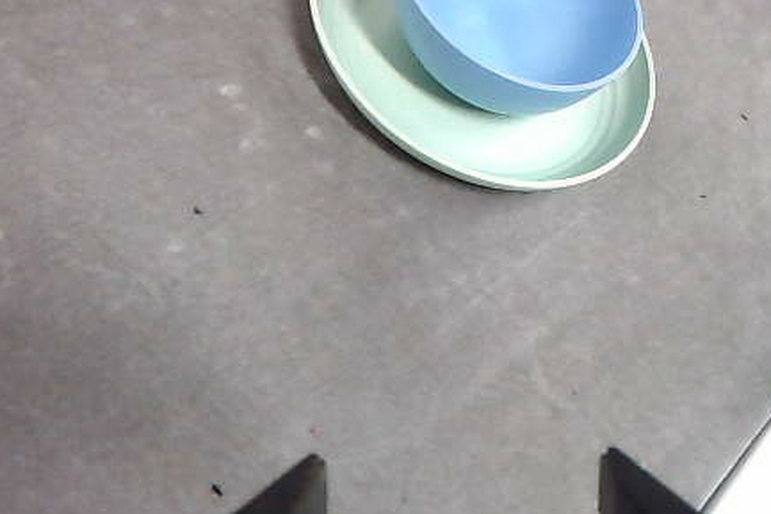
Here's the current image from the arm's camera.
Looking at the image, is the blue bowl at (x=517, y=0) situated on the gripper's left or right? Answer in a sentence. Horizontally, the blue bowl at (x=517, y=0) is offset from the gripper to the right.
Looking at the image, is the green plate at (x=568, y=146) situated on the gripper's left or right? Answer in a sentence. Horizontally, the green plate at (x=568, y=146) is offset from the gripper to the right.
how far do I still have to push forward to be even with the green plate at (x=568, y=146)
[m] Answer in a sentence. Measured along the approach axis, the fingertips are short of the green plate at (x=568, y=146) by 0.346 meters.
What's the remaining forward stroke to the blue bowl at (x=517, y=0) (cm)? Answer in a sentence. Along the gripper's pointing direction, the blue bowl at (x=517, y=0) lies ahead of the fingertips by 39.3 centimeters.
